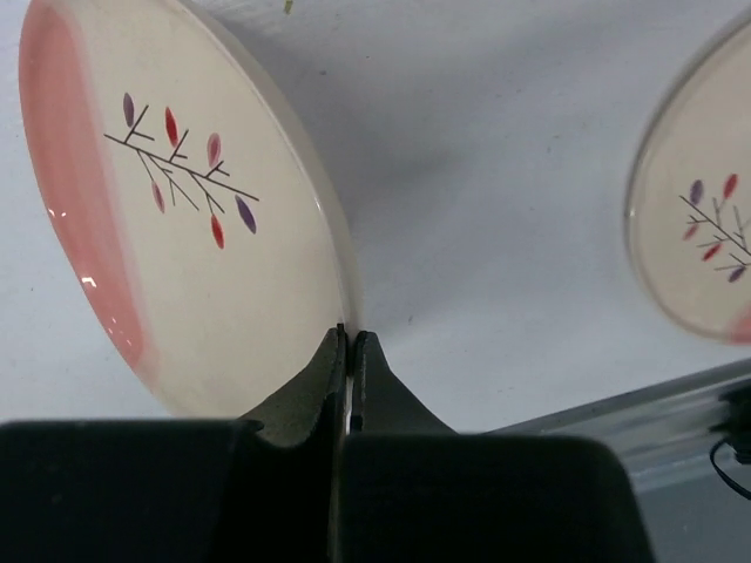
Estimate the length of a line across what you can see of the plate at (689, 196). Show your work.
Physical span ≈ 16.3 cm
Opposite edges: (688, 70), (688, 330)
Span in pixels = 330 - 70 = 260 px
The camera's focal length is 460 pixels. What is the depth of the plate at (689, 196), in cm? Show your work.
Distance from the camera = focal length × physical span / span in pixels = 460 × 16.3 / 260 = 28.8 cm
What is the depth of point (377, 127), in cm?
24.8
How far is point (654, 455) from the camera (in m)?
0.359
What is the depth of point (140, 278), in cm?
24.7
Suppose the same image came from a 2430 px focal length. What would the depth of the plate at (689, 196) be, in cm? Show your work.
Distance from the camera = focal length × physical span / span in pixels = 2430 × 16.3 / 260 = 152.3 cm
